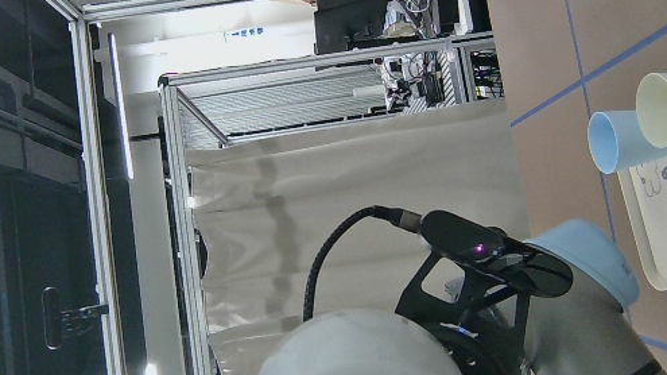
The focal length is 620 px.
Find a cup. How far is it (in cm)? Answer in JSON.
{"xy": [619, 143], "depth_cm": 71.4}
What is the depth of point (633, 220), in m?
0.870
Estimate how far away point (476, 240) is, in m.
0.373
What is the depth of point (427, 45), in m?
2.041
